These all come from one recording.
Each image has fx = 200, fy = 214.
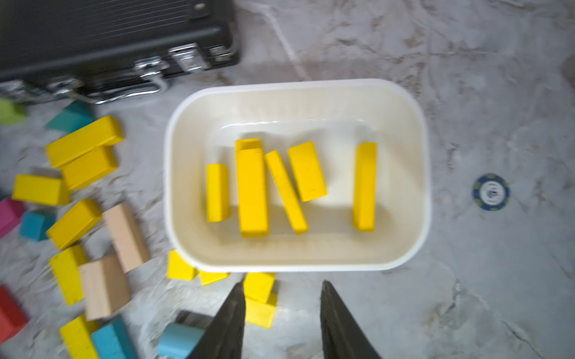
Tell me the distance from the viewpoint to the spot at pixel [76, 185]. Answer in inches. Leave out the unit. 9.9
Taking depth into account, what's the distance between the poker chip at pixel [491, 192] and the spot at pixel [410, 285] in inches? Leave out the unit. 5.5
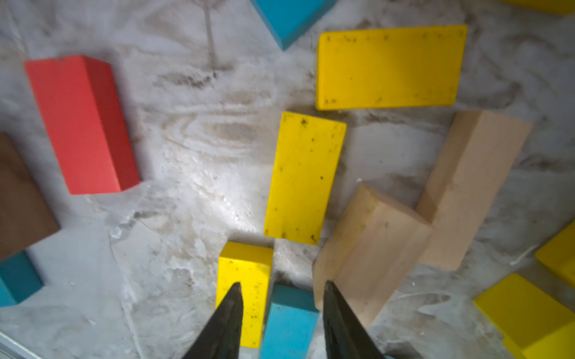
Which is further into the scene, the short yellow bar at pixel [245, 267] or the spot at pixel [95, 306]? spot at pixel [95, 306]
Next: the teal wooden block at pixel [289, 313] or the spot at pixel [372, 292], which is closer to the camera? spot at pixel [372, 292]
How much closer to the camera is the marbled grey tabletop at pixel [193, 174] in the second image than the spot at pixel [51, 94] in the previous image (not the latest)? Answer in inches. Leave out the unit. 5.0
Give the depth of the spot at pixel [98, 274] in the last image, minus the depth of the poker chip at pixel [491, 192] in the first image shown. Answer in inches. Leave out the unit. -3.9
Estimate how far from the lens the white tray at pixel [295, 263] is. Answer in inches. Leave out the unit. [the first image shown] 7.4
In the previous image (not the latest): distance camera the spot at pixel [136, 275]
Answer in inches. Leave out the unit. 10.1
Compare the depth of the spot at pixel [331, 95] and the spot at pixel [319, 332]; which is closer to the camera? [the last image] spot at pixel [331, 95]
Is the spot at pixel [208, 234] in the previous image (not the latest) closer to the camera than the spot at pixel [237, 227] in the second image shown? nope
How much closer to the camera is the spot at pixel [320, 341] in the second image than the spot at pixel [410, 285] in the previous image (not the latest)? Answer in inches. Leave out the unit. 3.8
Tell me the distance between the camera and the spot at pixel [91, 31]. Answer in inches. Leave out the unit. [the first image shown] 8.0
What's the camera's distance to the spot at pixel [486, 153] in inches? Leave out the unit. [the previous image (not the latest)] 9.4
